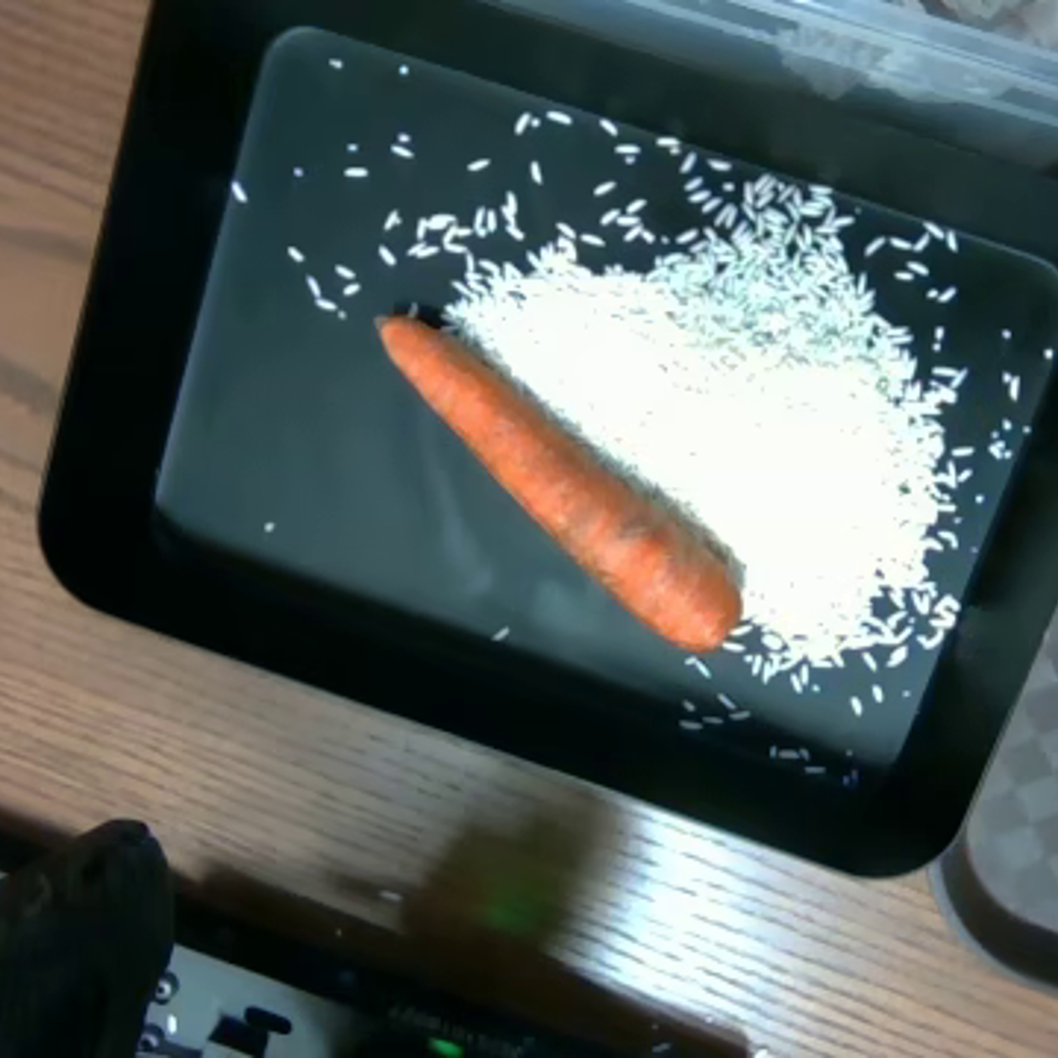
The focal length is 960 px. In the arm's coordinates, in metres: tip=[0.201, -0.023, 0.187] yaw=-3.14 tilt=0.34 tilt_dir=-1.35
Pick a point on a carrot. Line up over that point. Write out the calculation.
Carrot: at (642, 553)
Spot straight below the gripper: (654, 577)
Gap right in the picture: about -0.003 m
Gap up in the picture: about 0.006 m
Picture right, in the arm's axes = (cos(yaw), sin(yaw)) = (cos(-3.14), sin(-3.14)) = (-1.000, -0.002)
Picture up, in the arm's axes = (-sin(yaw), cos(yaw)) = (0.002, -1.000)
Move = gap right * picture right + gap up * picture up = -0.003 * (-1.000, -0.002) + 0.006 * (0.002, -1.000) = (0.003, -0.006) m
Goal = tip + move = (0.201, -0.023) + (0.003, -0.006) = (0.204, -0.029) m
Distance to move = sqrt(0.003^2 + (-0.006)^2) = 0.007 m
Lined up before the move (within 0.02 m)? 0.007 < 0.02, so yes
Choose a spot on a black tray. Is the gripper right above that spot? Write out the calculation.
Black tray: at (289, 598)
Spot straight below the gripper: (654, 577)
Gap right in the picture: about -0.116 m
Gap up in the picture: about -0.016 m
Picture right, in the arm's axes = (cos(yaw), sin(yaw)) = (cos(-3.14), sin(-3.14)) = (-1.000, -0.002)
Picture up, in the arm's axes = (-sin(yaw), cos(yaw)) = (0.002, -1.000)
Move = gap right * picture right + gap up * picture up = -0.116 * (-1.000, -0.002) + (-0.016) * (0.002, -1.000) = (0.116, 0.016) m
Goal = tip + move = (0.201, -0.023) + (0.116, 0.016) = (0.317, -0.007) m
Distance to move = sqrt(0.116^2 + 0.016^2) = 0.117 m
Lined up (within 0.02 m)? 0.117 >= 0.02, so no
